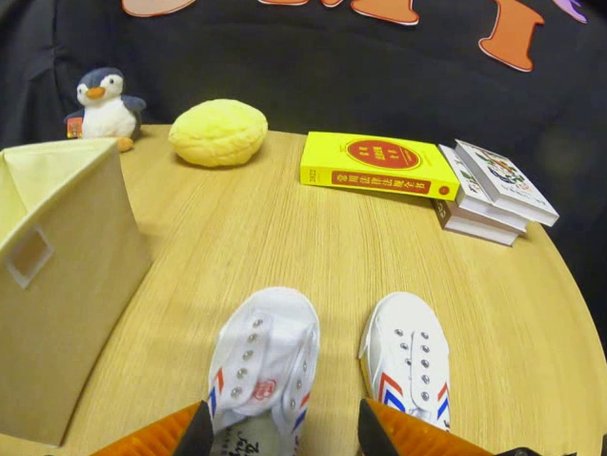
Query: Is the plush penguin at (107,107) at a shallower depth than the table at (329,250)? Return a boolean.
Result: False
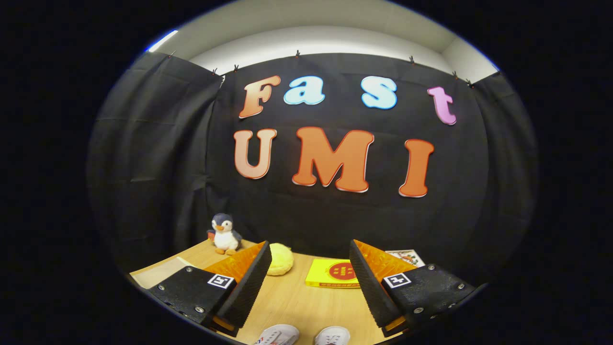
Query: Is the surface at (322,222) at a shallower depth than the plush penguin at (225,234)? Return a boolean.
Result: False
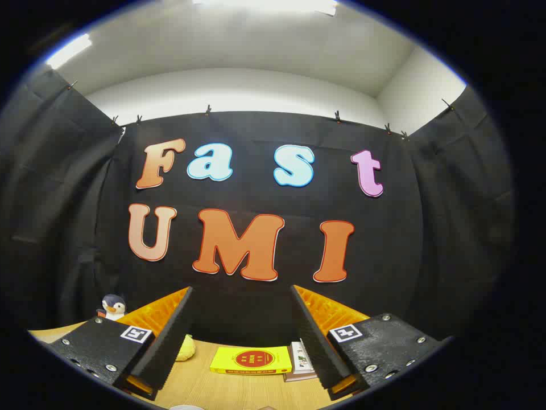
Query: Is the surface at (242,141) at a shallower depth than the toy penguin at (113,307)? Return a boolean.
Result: False
